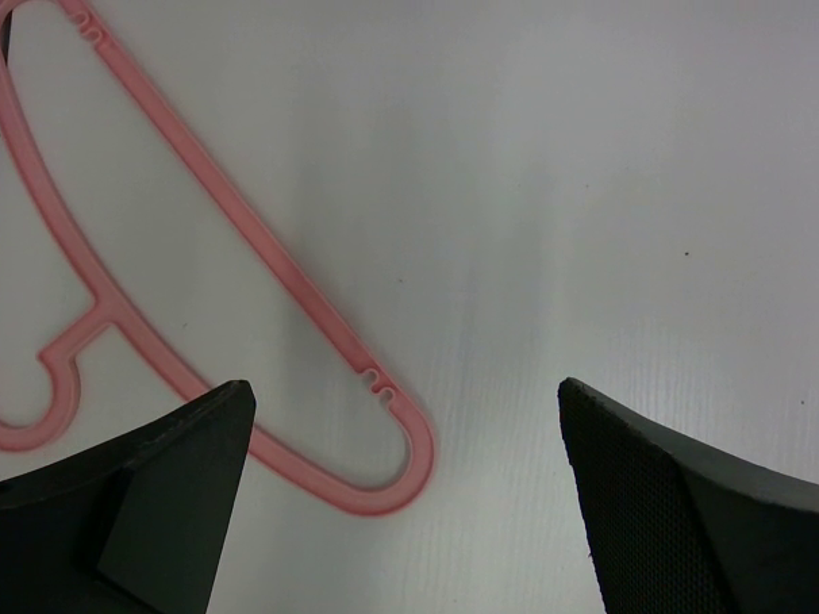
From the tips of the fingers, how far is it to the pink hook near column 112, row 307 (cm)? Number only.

25.8

